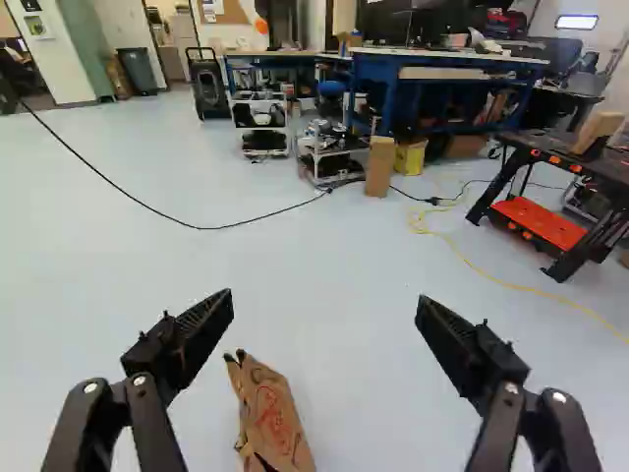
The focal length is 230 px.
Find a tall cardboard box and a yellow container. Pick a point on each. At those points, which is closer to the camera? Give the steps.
Tall cardboard box: pixel (380, 165), depth ≈ 179.9 cm
Yellow container: pixel (412, 158), depth ≈ 218.9 cm
Depths: 179.9 < 218.9
Closer: tall cardboard box
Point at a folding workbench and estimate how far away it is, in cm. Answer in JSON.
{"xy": [570, 158], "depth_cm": 88.5}
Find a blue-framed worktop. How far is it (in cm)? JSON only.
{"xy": [442, 61], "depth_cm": 146.7}
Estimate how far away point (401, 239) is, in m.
1.551
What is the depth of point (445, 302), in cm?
118.4
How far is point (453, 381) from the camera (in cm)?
13.0
